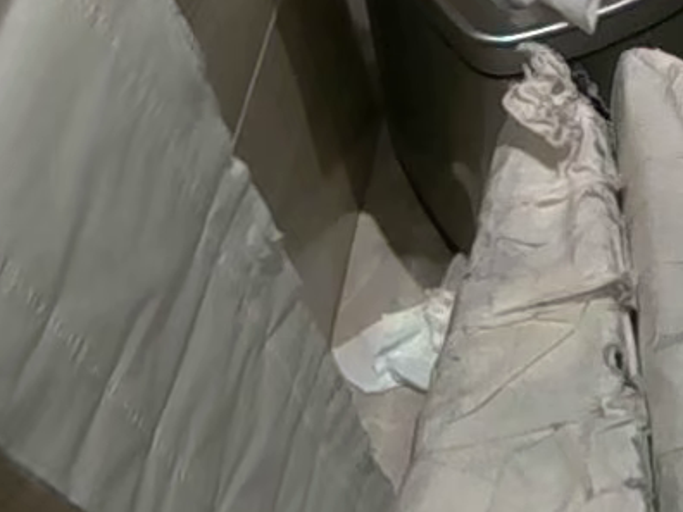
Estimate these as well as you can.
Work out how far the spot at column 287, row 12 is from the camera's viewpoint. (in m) 0.648 meters
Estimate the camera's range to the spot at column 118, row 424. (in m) 0.253 meters
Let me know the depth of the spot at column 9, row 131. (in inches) 7.8 inches
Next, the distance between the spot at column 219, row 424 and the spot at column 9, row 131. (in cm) 13.7 centimeters
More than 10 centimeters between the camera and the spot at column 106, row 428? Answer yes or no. Yes
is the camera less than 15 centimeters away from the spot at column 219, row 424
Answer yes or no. No
